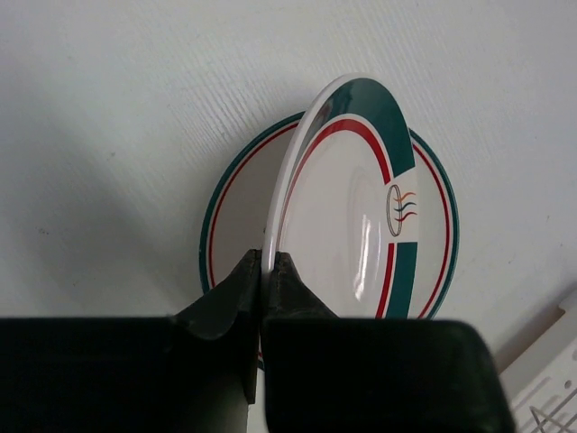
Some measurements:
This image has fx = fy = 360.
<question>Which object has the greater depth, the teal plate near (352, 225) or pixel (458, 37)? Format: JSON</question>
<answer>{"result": "pixel (458, 37)"}</answer>
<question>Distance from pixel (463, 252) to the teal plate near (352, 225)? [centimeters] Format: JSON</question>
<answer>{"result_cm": 16.2}</answer>
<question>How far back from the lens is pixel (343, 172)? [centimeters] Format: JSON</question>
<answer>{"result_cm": 20.3}</answer>
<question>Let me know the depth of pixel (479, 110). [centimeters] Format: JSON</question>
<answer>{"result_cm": 30.1}</answer>
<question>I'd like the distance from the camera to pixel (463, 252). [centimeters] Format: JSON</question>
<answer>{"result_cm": 31.9}</answer>
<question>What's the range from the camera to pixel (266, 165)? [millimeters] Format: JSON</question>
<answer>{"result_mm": 253}</answer>
